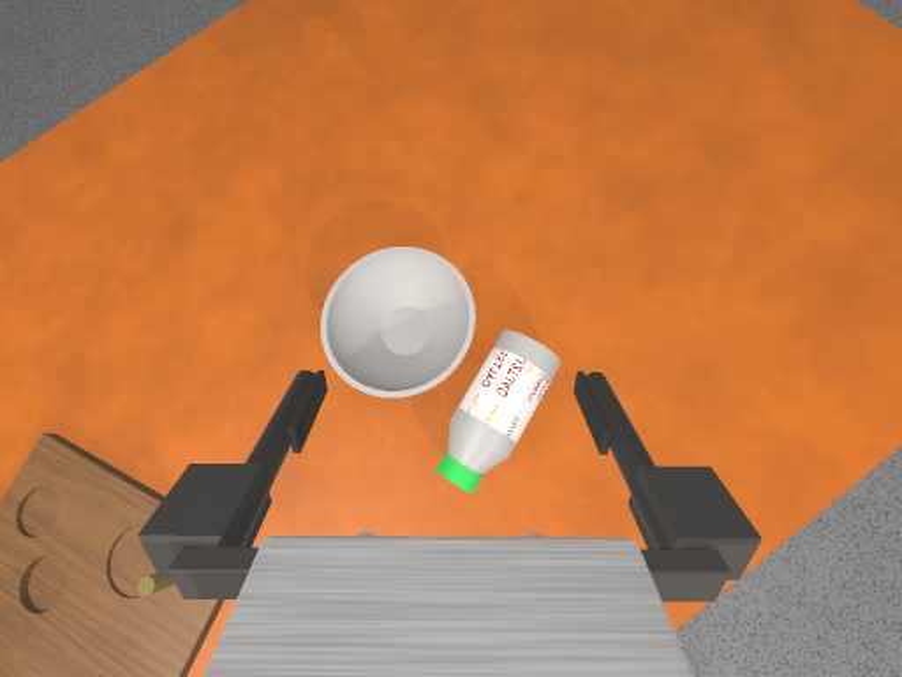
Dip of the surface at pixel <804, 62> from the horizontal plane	0 degrees
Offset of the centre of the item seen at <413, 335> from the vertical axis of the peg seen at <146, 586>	23 centimeters
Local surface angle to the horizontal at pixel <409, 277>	40 degrees
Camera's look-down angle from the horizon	74 degrees
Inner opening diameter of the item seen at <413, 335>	11 centimeters
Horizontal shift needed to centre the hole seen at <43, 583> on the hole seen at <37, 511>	5 centimeters
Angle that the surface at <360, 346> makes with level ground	38 degrees
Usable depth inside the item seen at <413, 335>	3 centimeters
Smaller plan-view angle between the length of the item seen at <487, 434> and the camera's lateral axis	59 degrees
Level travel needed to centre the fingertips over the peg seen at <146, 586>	24 centimeters
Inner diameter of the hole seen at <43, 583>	4 centimeters
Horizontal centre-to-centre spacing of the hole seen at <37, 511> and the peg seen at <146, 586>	14 centimeters
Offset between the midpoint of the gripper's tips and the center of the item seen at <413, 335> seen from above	9 centimeters
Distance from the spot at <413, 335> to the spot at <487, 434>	11 centimeters
